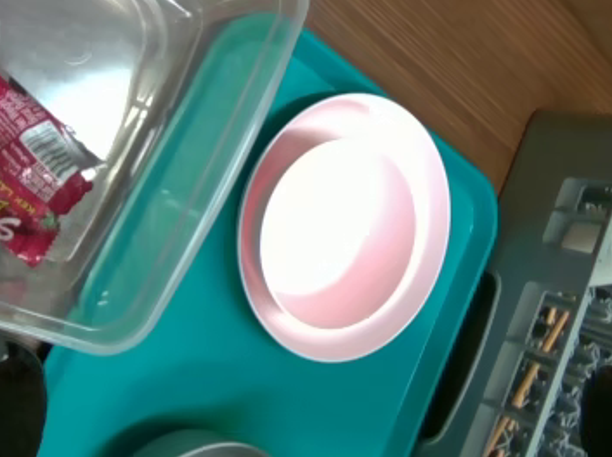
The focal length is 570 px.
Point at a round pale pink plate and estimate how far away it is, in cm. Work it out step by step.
Pixel: (335, 308)
Edge pixels: (344, 96), (344, 360)
Size in pixels = 360 - 96 = 264 px
Real size ≈ 18.3 cm
Depth = focal length · real size / size in pixels = 570 · 18.3 / 264 = 39.5 cm
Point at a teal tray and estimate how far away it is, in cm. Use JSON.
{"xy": [332, 414], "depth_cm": 42.2}
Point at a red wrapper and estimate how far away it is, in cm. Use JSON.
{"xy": [4, 146], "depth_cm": 25.8}
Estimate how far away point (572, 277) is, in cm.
43.8
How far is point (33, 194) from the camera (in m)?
0.270
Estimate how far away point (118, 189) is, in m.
0.308
